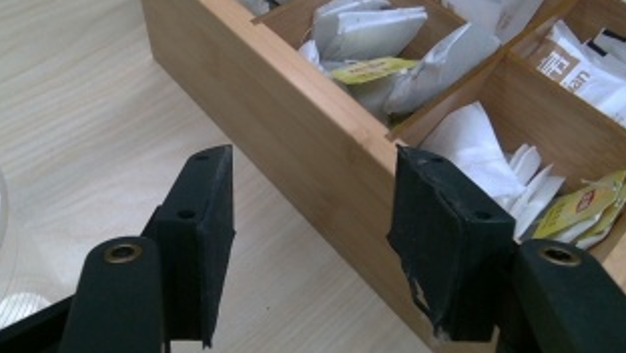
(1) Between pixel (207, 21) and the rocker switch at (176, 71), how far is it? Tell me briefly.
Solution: There isn't a rocker switch in this view.
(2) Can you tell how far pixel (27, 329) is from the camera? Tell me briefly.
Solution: It's 6.1 cm away.
